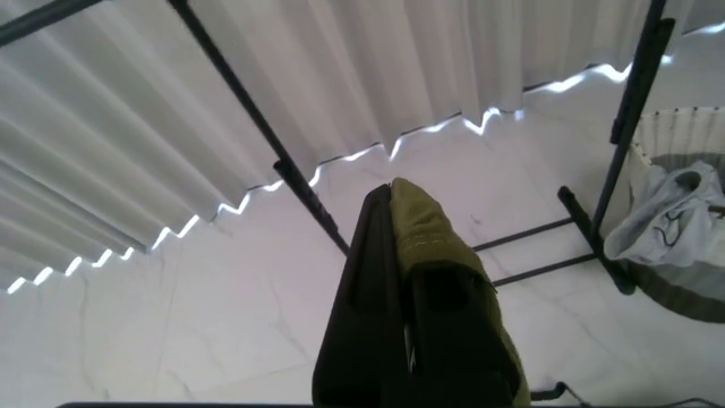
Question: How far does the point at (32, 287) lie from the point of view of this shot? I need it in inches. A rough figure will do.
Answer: Around 78 inches.

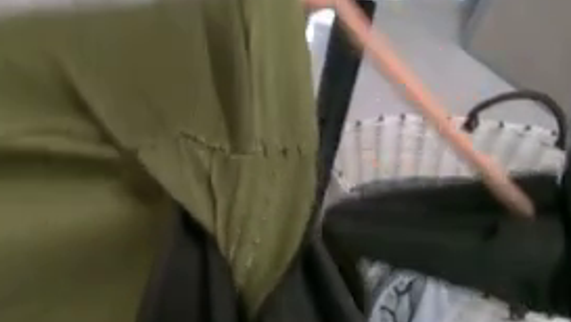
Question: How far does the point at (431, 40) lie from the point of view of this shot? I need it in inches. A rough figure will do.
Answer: Around 77 inches.

